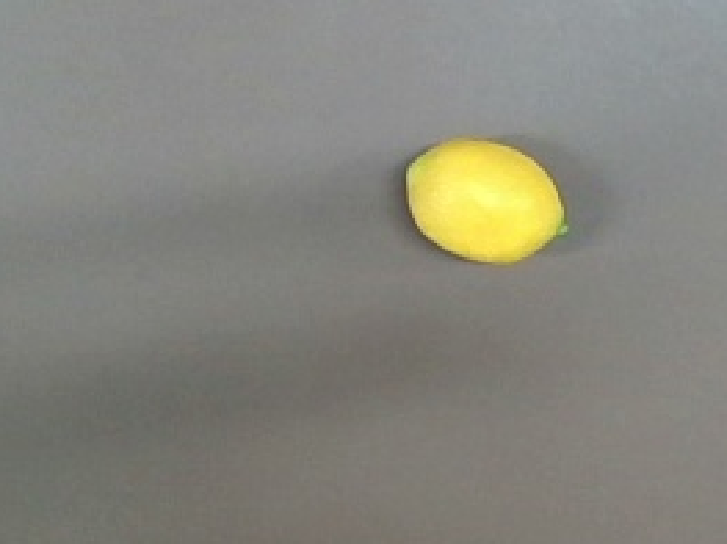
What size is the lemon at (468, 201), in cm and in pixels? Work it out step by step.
True size ≈ 8.0 cm
Edges: (410, 201), (562, 201)
Size in the image = 562 - 410 = 152 px
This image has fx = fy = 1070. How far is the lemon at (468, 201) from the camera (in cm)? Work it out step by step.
Distance = focal length × true size / size in the image = 1070 × 8.0 / 152 = 56.3 cm
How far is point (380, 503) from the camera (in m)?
0.624
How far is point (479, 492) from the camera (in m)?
0.623
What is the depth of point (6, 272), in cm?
61.0
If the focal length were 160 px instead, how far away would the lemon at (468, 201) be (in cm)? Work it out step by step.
Distance = focal length × true size / size in the image = 160 × 8.0 / 152 = 8.4 cm
